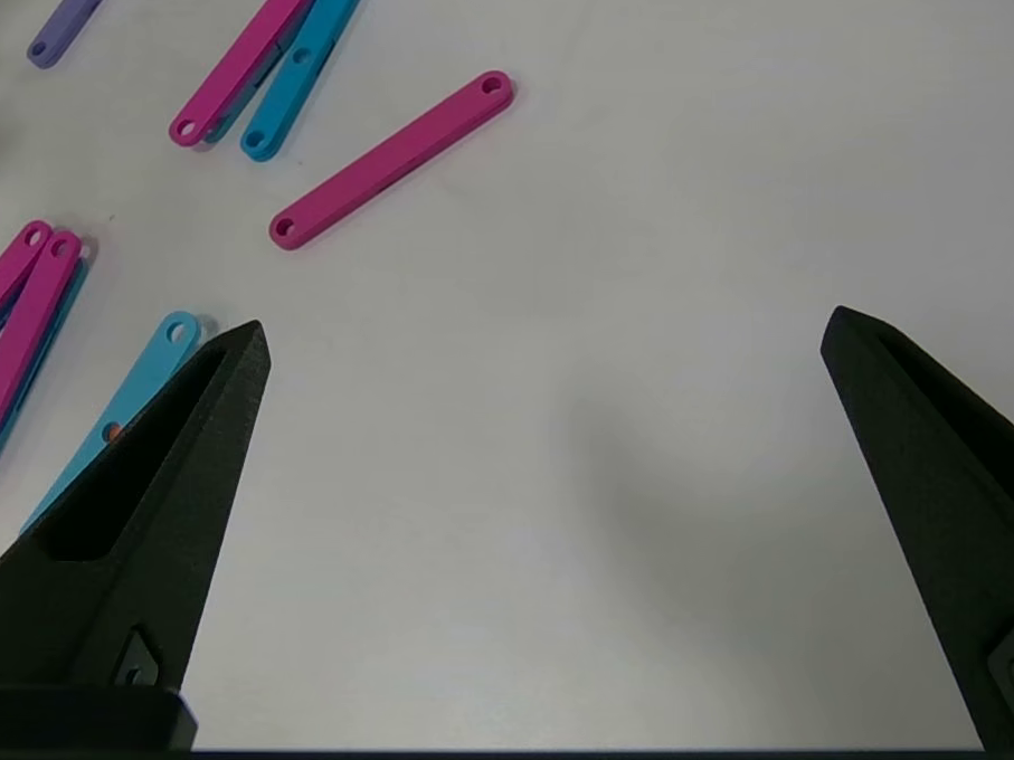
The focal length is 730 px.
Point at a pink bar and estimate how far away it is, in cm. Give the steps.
Location: (482, 98)
Endpoints: (274, 241), (510, 80)
Apparent size = √((510 - 274)² + (241 - 80)²) = 286 px
True size ≈ 12.8 cm
Distance = focal length × true size / apparent size = 730 × 12.8 / 286 = 32.7 cm
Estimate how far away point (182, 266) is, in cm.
34.3
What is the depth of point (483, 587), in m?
0.257
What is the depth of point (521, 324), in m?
0.290
